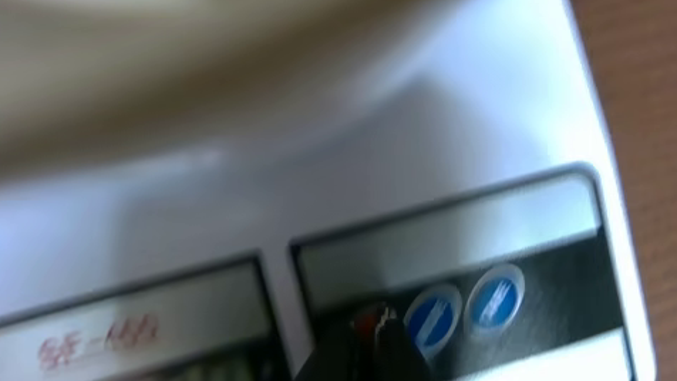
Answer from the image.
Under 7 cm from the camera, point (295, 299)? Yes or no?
No.

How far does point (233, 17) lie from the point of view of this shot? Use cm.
Roughly 10.8 cm from the viewpoint.

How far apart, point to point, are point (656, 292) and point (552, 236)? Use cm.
I get 4.6 cm.

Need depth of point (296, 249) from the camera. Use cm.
Estimated at 9.4 cm.

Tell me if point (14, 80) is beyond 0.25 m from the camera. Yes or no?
No.

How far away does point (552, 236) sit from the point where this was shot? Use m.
Estimated at 0.096 m.

